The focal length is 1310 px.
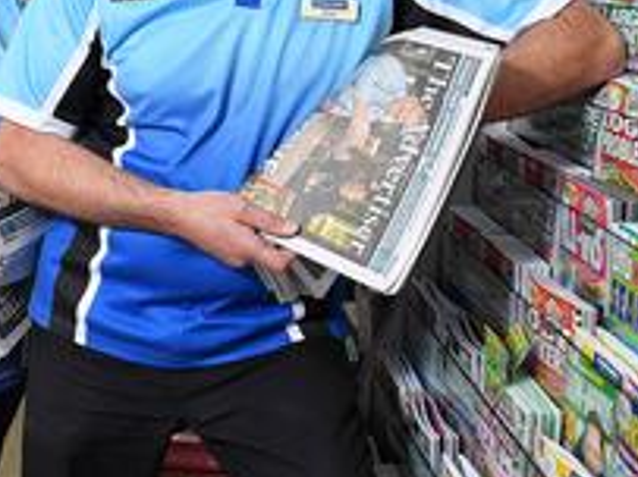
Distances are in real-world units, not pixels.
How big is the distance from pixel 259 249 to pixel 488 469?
67cm

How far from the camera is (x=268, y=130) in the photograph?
73.3 inches

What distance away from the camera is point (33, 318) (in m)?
2.10

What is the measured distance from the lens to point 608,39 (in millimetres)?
1870

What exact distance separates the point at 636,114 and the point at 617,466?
17.7 inches

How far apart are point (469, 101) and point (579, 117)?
0.40 metres

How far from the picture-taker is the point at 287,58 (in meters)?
1.83

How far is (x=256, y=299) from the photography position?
77.7 inches

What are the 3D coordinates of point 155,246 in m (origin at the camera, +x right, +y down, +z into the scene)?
(-0.24, 0.01, 1.92)

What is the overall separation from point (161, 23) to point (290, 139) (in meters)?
0.27

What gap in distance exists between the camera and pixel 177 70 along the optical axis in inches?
72.2

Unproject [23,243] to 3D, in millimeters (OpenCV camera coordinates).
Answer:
(-471, 10, 2060)

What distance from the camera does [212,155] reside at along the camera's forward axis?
6.15 ft

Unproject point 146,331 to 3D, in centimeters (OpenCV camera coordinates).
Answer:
(-26, 14, 195)

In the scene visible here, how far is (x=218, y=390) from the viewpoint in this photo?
2001 mm

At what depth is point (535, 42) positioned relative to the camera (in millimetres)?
1838
